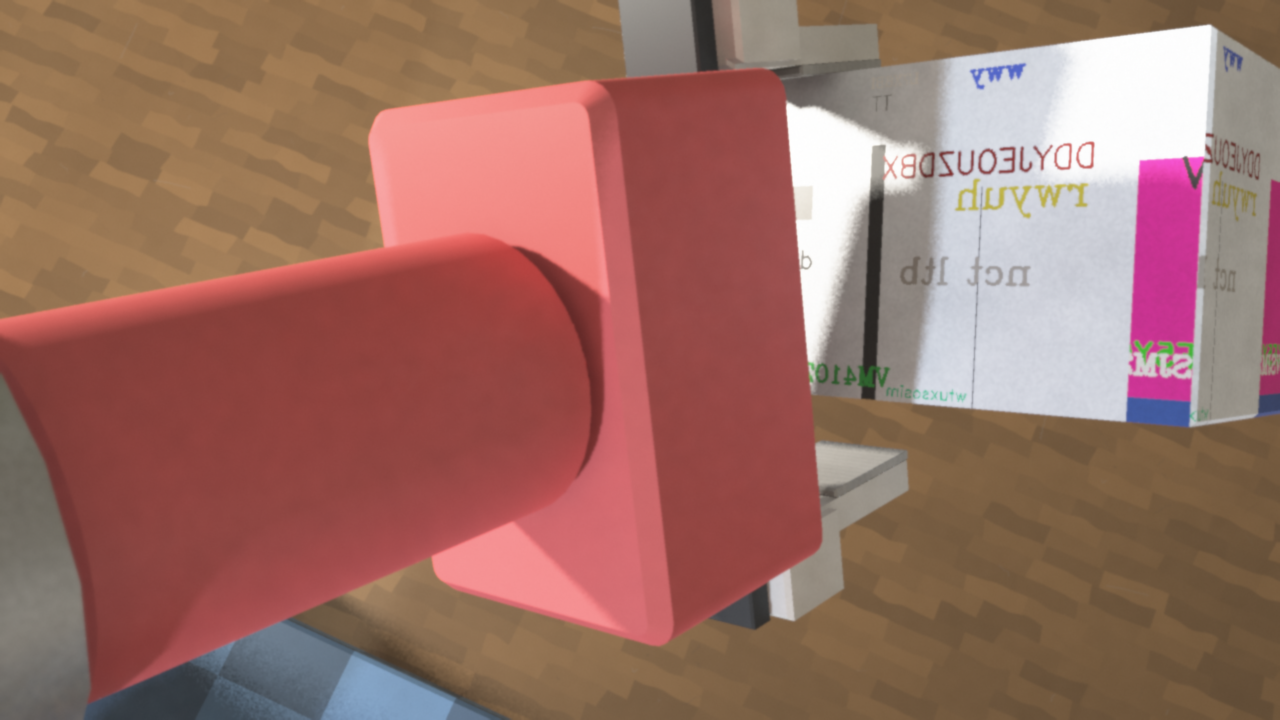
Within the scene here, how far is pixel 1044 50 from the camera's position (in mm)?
210

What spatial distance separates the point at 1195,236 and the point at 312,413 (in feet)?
0.464

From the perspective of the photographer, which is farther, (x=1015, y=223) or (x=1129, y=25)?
(x=1129, y=25)

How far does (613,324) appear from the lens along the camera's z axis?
17.2 centimetres

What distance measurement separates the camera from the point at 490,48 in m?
1.312

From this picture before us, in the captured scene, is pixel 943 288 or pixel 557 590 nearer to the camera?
pixel 557 590

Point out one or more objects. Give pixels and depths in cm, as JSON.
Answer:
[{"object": "box", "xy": [1046, 230], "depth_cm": 21.0}]

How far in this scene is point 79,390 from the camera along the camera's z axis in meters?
0.126

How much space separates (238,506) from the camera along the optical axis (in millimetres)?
133

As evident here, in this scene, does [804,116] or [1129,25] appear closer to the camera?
[804,116]

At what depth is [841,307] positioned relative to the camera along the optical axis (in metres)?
0.239

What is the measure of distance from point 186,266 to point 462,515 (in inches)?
46.46

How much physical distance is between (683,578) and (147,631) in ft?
0.264

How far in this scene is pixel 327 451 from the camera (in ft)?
0.465

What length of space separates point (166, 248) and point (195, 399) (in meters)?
1.212

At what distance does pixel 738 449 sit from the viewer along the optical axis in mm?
191

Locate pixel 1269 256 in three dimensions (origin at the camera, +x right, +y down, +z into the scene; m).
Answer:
(0.116, -0.019, 0.221)

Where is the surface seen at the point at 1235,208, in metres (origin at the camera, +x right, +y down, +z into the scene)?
(0.102, -0.026, 0.204)
